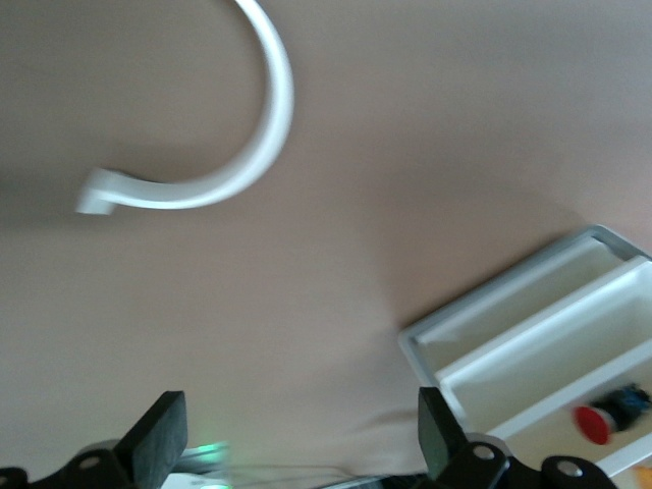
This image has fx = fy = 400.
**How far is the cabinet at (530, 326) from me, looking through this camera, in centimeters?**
roughly 40.6 cm

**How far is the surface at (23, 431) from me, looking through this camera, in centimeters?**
roughly 40.9 cm

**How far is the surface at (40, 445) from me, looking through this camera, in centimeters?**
roughly 42.9 cm

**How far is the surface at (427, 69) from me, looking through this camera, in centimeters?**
roughly 30.2 cm

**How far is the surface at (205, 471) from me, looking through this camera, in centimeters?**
roughly 55.6 cm

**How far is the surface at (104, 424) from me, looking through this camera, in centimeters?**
roughly 44.0 cm

